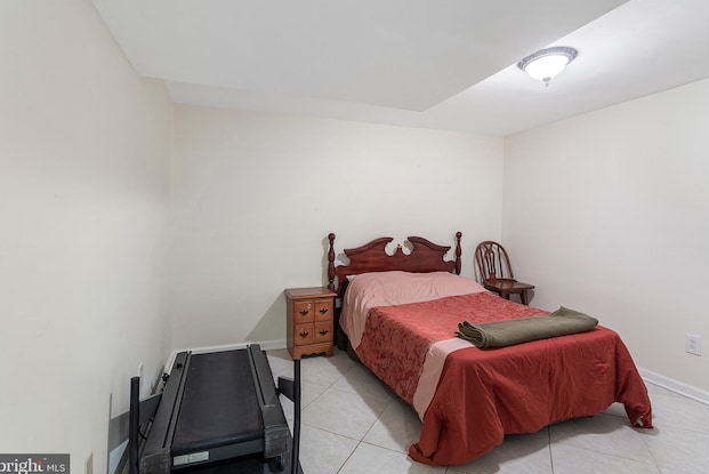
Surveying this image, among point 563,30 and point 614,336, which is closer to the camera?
point 563,30

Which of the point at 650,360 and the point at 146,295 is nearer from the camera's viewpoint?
the point at 146,295

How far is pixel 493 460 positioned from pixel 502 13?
221 centimetres

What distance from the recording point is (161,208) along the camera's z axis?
271cm

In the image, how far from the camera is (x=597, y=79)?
8.33 feet

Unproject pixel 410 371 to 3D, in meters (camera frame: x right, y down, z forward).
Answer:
(0.37, 0.88, 2.24)

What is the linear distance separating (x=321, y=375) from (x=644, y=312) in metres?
2.82

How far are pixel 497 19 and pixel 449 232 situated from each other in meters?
3.01

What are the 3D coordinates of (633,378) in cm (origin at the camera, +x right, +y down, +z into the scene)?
(181, 92, 222)

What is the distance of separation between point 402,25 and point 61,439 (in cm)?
190

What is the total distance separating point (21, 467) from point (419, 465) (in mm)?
1708

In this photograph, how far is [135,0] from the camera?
1.24 m

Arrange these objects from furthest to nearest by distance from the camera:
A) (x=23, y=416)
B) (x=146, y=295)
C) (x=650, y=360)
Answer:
(x=650, y=360)
(x=146, y=295)
(x=23, y=416)

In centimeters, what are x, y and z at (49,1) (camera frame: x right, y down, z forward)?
(-86, -67, 97)

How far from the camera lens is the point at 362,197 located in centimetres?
376

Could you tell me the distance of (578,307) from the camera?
3.45 m

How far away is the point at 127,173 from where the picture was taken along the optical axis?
1751mm

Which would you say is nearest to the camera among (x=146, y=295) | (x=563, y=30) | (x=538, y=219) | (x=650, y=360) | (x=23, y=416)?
(x=23, y=416)

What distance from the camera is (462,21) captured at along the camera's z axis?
4.46 ft

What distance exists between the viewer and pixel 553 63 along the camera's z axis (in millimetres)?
2134

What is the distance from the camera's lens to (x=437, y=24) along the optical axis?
138 centimetres

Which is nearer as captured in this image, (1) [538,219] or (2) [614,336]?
(2) [614,336]

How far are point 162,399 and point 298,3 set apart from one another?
2.07m
